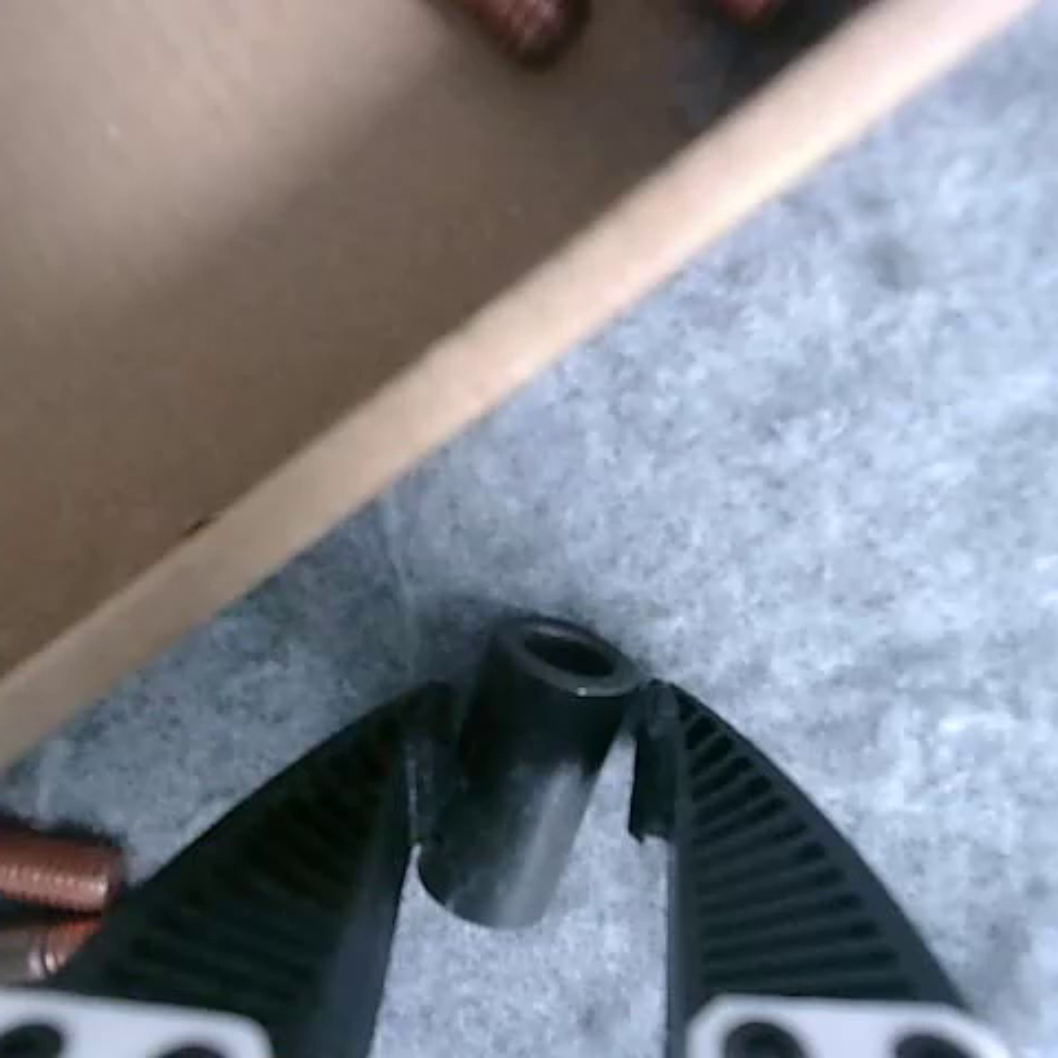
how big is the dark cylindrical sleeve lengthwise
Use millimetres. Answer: 37
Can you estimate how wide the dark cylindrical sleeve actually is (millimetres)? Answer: 16
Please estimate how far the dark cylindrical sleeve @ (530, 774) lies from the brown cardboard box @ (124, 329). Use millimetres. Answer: 70
